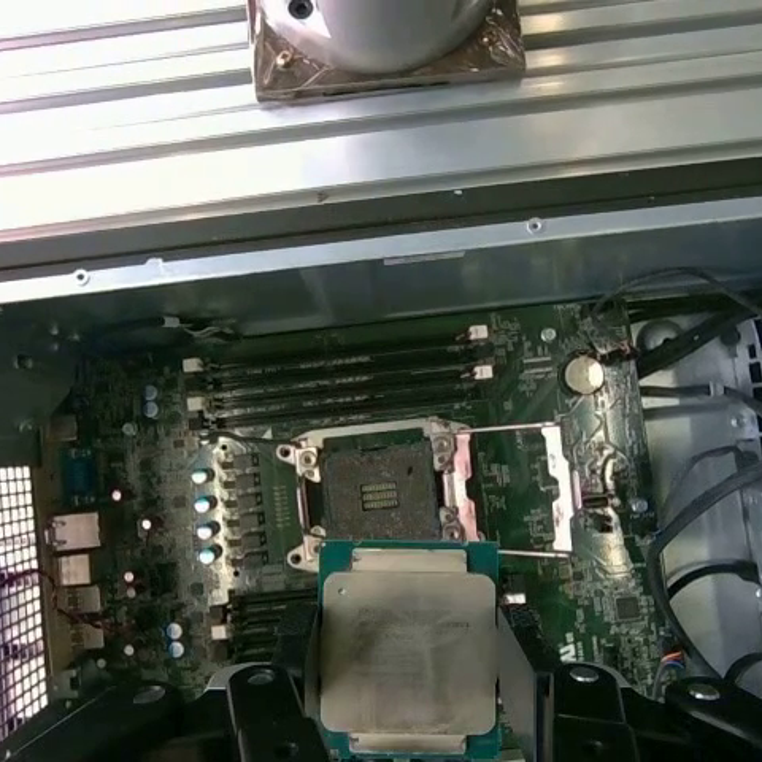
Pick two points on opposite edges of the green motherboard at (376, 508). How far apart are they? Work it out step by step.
Actual size: about 28.2 cm
Endpoints: (98, 525), (648, 493)
Size in pixels = sqrt((648 - 98)^2 + (525 - 493)^2) = 551 px
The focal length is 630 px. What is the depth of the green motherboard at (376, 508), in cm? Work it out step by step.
Depth = focal length * actual size / size in pixels = 630 * 28.2 / 551 = 32.2 cm
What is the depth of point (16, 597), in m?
0.276
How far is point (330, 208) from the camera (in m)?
0.190
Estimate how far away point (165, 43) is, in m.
0.378
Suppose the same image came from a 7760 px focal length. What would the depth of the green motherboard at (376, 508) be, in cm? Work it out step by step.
Depth = focal length * actual size / size in pixels = 7760 * 28.2 / 551 = 397.2 cm
